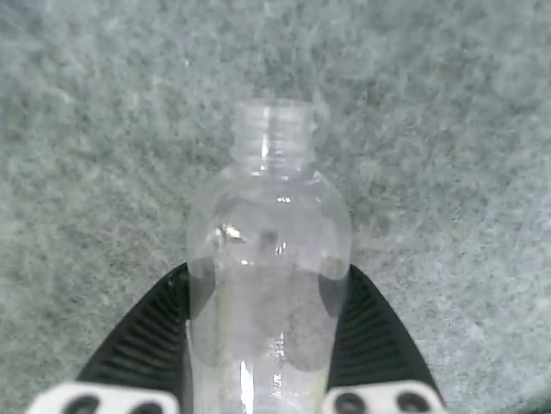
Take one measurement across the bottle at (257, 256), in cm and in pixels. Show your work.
Physical span: about 5.2 cm
Edges: (188, 256), (349, 256)
Span in pixels = 349 - 188 = 161 px
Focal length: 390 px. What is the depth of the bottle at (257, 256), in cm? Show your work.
Depth = focal length * physical span / span in pixels = 390 * 5.2 / 161 = 12.6 cm
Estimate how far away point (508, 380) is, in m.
0.161
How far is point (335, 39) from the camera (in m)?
0.113
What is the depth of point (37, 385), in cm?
14.6
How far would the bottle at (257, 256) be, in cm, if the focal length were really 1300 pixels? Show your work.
Depth = focal length * physical span / span in pixels = 1300 * 5.2 / 161 = 42.0 cm
